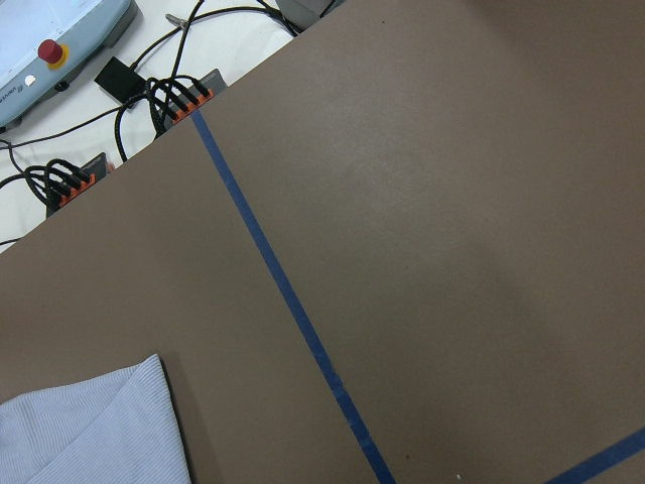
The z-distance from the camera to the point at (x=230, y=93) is 43.0 centimeters.
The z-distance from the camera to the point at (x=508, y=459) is 29.9 centimeters.
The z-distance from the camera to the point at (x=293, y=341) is 35.8 centimeters.
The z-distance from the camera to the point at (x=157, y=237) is 41.6 centimeters.
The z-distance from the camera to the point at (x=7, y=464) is 40.2 centimeters.
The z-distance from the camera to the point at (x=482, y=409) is 31.0 centimeters.
